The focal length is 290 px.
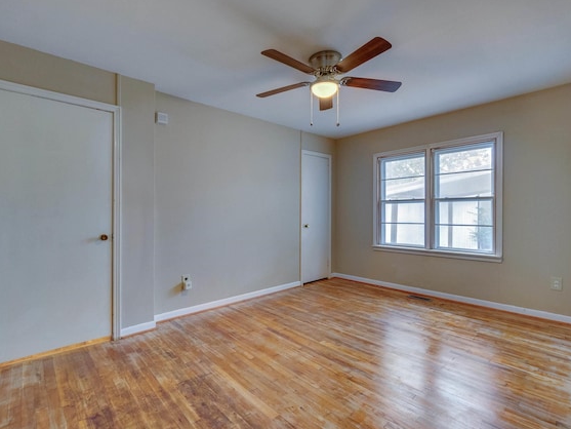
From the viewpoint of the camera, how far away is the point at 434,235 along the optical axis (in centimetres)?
411

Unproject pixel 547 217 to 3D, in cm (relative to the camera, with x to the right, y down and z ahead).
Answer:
(280, 3, 322)

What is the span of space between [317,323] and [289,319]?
31cm

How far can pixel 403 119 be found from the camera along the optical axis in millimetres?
4144

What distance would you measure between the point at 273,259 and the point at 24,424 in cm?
302

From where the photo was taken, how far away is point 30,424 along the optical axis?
160 centimetres

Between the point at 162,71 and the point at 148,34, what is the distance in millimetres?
556

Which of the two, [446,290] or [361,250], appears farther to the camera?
[361,250]

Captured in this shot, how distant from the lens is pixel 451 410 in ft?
5.82

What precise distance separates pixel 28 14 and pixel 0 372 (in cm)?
250

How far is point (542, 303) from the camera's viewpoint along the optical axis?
325 cm

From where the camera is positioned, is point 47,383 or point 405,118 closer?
point 47,383

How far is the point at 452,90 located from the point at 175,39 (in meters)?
2.78

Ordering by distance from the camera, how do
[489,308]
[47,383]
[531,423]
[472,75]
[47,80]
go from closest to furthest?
1. [531,423]
2. [47,383]
3. [47,80]
4. [472,75]
5. [489,308]

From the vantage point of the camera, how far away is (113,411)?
1.72 metres

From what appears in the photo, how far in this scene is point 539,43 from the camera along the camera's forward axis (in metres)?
2.28

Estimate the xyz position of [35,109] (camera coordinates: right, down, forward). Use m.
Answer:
(-2.00, -0.84, 2.27)

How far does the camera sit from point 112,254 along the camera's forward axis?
105 inches

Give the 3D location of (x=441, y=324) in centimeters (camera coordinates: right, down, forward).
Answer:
(160, 114, 307)

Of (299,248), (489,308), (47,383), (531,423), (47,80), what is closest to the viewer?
(531,423)

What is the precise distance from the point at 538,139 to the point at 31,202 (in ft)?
16.1

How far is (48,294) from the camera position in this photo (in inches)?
91.9

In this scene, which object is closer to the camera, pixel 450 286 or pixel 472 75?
pixel 472 75
